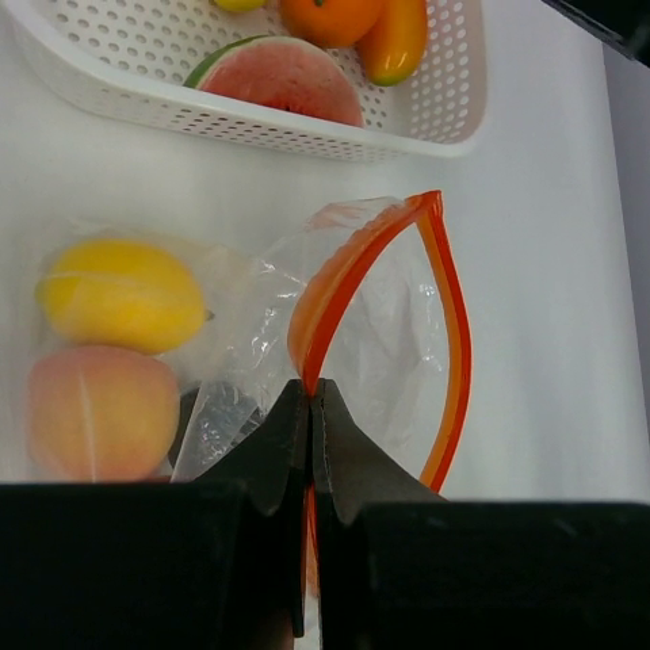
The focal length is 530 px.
### Estimate the yellow lemon seen at <113, 291>'s real width, not how big it looks in the image.
approx. 5.7cm

### Next: the melon slice seen at <283, 73> or the yellow lemon seen at <113, 291>, which is closer to the camera?
the yellow lemon

### The orange fruit seen at <329, 23> is how far from the camera?
approx. 39.0cm

### How long do you think the yellow lemon seen at <113, 291> is?
approx. 8.6cm

